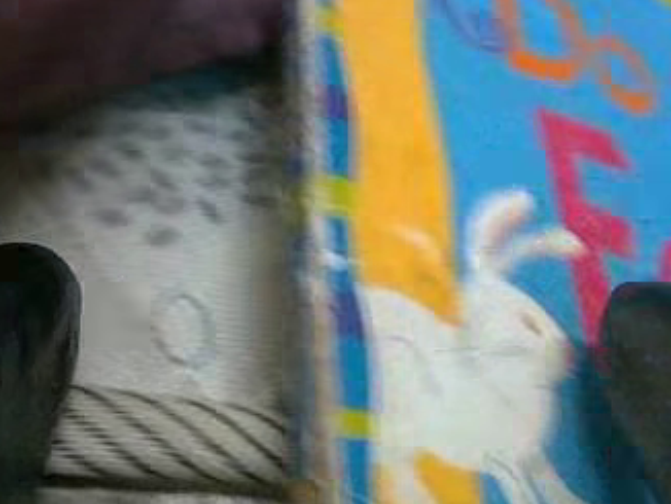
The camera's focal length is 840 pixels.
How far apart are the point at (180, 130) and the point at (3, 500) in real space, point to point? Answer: About 61 millimetres.
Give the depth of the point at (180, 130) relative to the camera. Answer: Somewhere near 120 millimetres.
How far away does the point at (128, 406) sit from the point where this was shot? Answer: The depth is 98 millimetres.
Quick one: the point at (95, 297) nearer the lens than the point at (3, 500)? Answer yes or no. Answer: No
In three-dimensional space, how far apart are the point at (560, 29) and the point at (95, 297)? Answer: approx 90 millimetres
